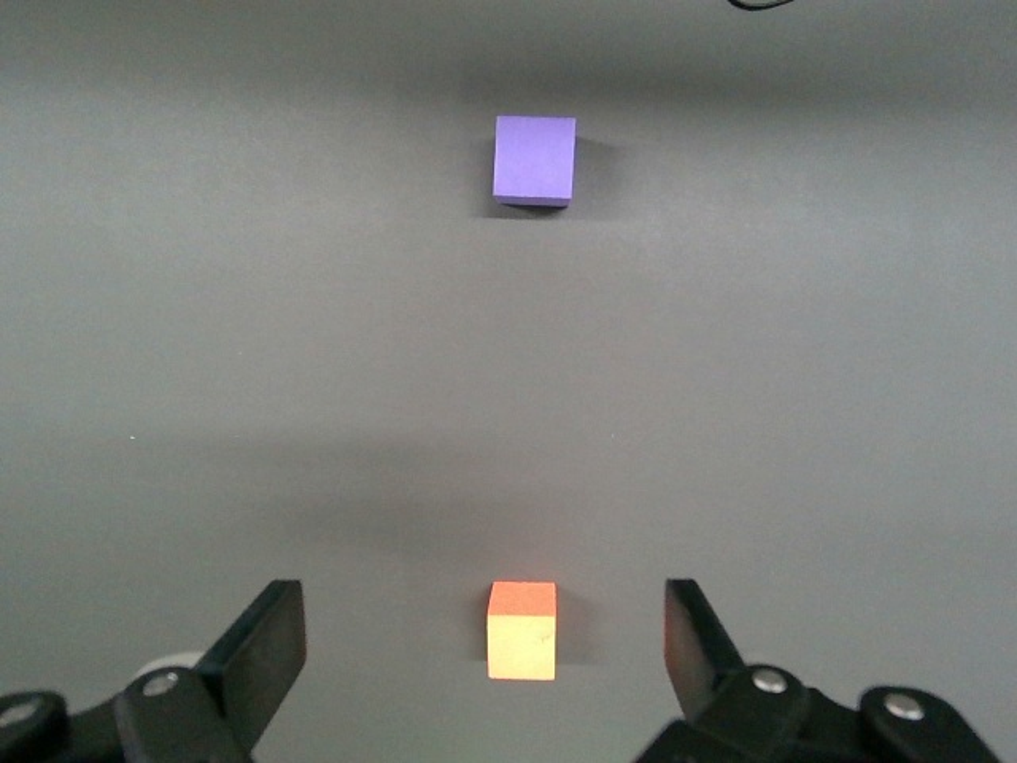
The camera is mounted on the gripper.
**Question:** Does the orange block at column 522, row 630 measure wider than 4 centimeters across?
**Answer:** Yep.

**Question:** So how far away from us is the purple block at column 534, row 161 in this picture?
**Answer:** About 47.2 centimeters.

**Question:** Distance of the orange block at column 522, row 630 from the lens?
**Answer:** About 54.6 centimeters.

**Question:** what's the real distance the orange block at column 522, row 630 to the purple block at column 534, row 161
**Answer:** About 39.7 centimeters.

